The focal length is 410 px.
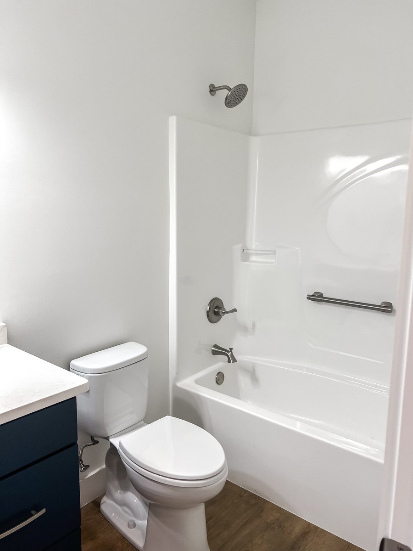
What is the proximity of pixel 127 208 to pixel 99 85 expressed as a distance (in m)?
0.54

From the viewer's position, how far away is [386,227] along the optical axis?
220 centimetres

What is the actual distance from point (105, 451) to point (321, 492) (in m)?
1.02

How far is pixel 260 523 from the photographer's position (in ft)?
6.09

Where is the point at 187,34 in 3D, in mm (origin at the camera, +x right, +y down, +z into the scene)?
(-96, -1241, 2135)

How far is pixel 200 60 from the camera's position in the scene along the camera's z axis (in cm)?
223

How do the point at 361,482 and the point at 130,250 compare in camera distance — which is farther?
the point at 130,250

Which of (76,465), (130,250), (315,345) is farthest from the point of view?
(315,345)

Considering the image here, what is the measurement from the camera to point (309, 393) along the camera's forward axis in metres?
2.45

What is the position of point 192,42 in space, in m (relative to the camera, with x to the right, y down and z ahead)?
(-0.07, -1.22, 2.17)

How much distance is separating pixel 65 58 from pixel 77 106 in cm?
18

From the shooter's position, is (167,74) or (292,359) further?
(292,359)

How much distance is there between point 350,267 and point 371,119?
2.63 ft

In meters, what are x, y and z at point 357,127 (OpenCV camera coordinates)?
(0.82, -0.80, 2.25)

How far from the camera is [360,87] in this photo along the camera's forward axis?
88.5 inches

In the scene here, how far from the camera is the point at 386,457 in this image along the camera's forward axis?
1.57 feet

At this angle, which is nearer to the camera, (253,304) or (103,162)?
(103,162)

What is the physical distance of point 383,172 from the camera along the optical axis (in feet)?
7.20

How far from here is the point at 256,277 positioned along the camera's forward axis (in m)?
2.68

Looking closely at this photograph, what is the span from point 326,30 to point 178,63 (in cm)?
90

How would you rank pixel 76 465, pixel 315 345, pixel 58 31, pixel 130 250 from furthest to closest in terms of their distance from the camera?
pixel 315 345 > pixel 130 250 > pixel 58 31 > pixel 76 465

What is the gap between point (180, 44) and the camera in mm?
2100

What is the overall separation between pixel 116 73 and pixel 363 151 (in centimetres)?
134
